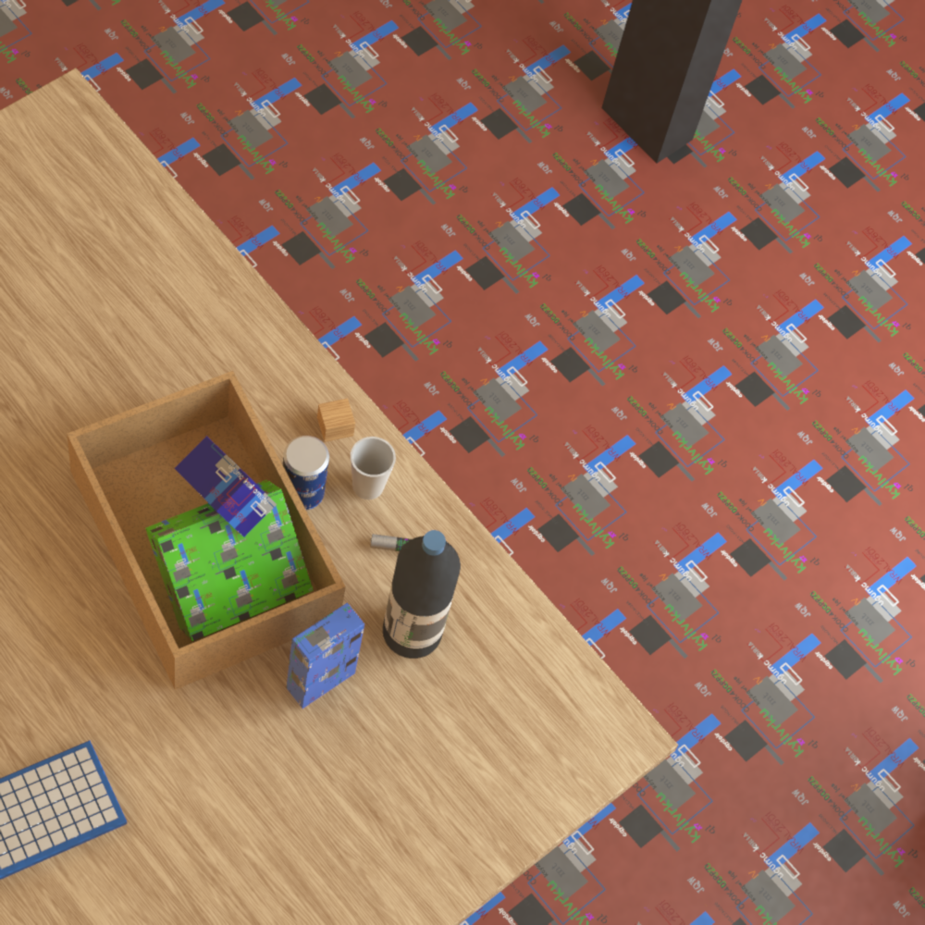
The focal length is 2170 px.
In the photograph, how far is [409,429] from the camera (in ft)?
13.172

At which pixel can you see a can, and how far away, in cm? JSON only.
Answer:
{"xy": [307, 468], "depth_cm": 312.9}

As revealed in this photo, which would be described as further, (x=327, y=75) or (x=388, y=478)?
(x=327, y=75)

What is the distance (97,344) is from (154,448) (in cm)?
20.0

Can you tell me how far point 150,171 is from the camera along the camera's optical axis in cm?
347.5

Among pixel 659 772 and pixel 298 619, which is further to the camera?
pixel 659 772

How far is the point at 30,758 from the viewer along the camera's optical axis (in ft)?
9.879

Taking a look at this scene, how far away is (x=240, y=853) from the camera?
9.789 feet

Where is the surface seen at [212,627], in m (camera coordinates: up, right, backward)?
(-0.233, -0.354, -3.071)

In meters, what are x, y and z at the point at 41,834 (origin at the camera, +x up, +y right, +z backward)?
(-0.505, -0.571, -2.946)

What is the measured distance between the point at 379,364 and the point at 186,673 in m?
1.154

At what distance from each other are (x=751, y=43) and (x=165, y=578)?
2.057 metres

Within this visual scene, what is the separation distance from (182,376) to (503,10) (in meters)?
1.513

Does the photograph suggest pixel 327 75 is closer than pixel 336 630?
No

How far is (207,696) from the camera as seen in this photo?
10.111 feet

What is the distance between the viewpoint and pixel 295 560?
309.9 centimetres

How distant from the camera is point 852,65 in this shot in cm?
453.0

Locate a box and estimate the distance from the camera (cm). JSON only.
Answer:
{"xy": [225, 487], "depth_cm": 302.2}

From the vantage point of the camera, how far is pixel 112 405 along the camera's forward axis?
3276 millimetres
